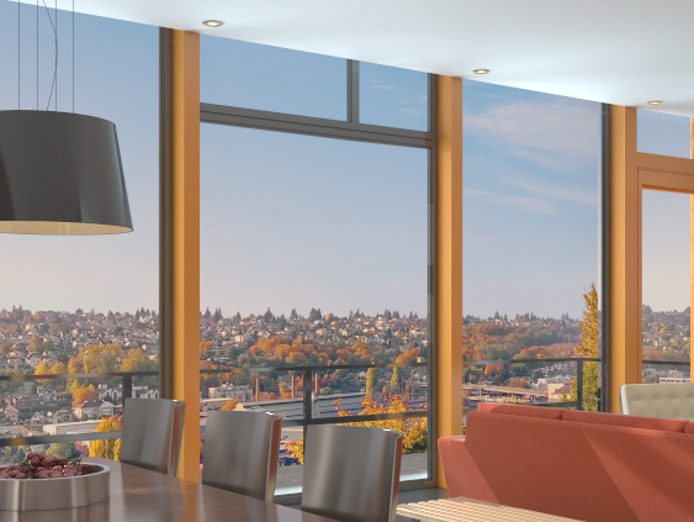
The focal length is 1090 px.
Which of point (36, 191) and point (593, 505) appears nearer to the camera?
point (36, 191)

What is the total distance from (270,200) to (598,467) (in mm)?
3398

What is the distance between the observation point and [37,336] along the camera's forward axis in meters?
6.73

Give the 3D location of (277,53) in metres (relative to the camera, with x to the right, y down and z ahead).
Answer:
(-0.48, -1.44, 7.76)

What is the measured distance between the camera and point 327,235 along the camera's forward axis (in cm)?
793

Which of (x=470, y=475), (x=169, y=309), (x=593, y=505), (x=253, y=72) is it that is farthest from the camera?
(x=253, y=72)

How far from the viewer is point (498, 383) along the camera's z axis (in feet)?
28.8

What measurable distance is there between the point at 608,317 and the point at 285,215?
3344 mm

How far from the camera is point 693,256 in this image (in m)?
10.1

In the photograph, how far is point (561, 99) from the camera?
9317 millimetres

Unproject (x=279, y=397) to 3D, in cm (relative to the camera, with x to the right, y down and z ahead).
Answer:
(-47, 96, 764)

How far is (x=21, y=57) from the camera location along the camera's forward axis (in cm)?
676

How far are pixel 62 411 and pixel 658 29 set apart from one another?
444 centimetres

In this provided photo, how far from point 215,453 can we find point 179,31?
12.8 ft

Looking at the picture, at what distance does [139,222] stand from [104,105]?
0.76m

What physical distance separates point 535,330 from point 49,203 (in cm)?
621

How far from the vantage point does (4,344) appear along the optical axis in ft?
21.7

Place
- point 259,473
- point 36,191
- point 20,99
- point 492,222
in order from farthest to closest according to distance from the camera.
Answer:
point 492,222
point 20,99
point 259,473
point 36,191

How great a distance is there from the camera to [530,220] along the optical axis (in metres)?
9.06

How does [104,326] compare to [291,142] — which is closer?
[104,326]

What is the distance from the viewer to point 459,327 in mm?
8331

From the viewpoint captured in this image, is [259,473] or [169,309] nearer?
[259,473]

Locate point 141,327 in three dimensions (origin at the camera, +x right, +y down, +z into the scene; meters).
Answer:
(-1.32, 0.43, 7.10)
